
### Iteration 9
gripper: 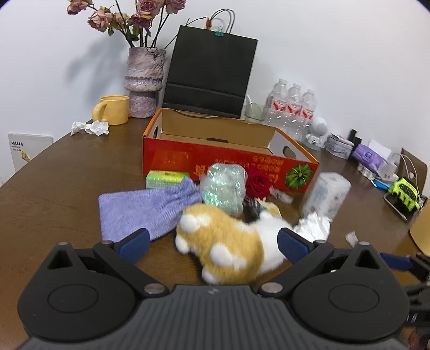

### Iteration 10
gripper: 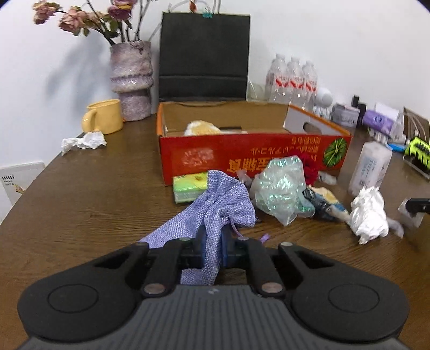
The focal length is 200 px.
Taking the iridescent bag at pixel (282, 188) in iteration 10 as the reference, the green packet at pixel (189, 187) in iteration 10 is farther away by 3.3 centimetres.
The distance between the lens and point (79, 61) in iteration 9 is 57.3 centimetres.
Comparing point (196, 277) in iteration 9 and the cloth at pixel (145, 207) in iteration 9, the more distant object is the cloth at pixel (145, 207) in iteration 9.
